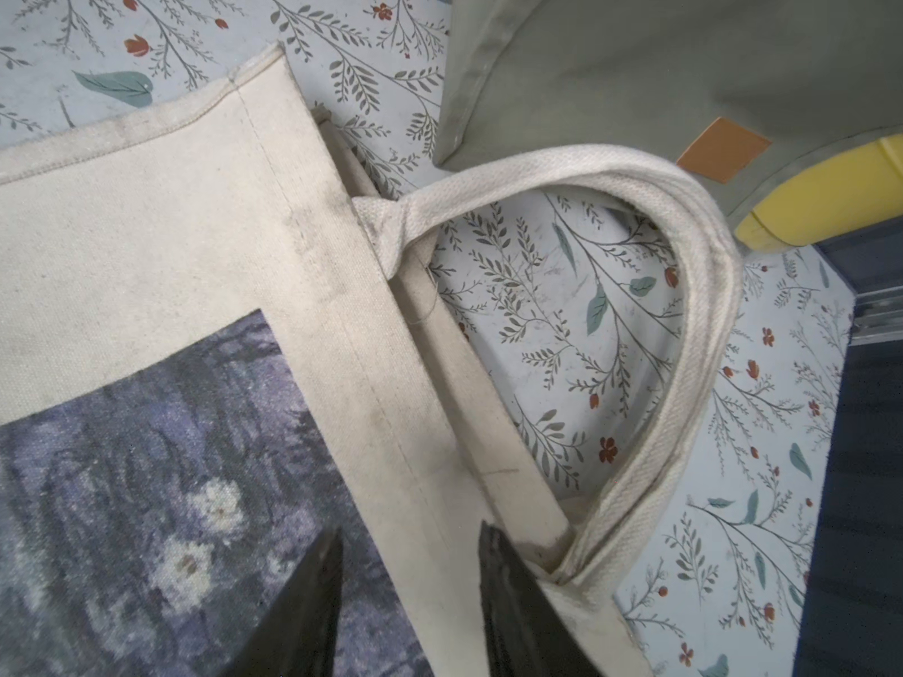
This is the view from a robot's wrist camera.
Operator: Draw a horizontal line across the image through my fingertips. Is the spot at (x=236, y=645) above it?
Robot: No.
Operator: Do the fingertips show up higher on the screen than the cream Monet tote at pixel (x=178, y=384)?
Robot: No.
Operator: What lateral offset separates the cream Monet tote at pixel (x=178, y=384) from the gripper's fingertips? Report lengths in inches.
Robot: 3.7 in to the left.
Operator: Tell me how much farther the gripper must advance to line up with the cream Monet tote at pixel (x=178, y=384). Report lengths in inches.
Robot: Approx. 2.4 in.
